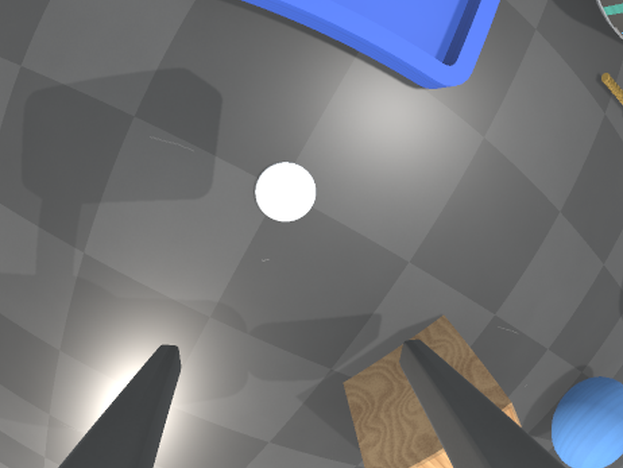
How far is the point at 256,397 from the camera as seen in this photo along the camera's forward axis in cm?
13.5

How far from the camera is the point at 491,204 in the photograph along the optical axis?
0.120m

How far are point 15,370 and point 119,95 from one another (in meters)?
0.142

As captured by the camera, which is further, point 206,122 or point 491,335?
point 491,335

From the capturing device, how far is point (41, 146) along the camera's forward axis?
0.310ft

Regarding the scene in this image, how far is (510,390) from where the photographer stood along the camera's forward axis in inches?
6.10

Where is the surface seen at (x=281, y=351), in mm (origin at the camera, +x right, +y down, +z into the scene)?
(-11, 45, 129)

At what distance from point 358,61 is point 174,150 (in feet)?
0.209

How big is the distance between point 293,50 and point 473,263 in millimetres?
99

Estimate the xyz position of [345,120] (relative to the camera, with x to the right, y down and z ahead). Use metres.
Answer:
(0.011, -0.035, 0.106)

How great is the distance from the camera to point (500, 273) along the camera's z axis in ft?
0.427

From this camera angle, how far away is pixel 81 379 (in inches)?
4.91

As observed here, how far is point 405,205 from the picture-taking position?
0.117 m

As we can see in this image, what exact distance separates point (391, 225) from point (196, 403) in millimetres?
108

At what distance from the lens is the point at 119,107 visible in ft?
0.313

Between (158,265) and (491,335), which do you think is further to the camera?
(491,335)
